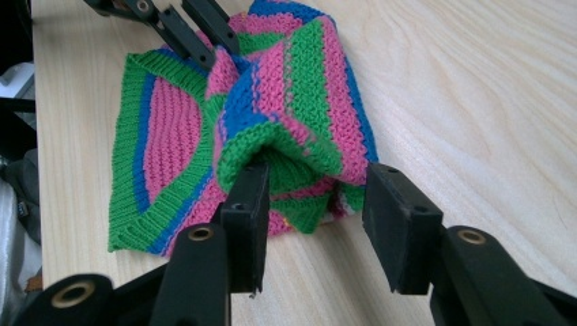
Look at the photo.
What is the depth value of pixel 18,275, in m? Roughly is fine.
0.26 meters
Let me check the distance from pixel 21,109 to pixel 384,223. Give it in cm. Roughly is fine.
147 centimeters
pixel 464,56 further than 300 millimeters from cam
No
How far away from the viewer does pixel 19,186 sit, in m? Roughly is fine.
0.33 meters
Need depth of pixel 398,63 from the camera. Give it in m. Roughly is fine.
0.17 meters
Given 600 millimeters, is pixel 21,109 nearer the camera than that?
No
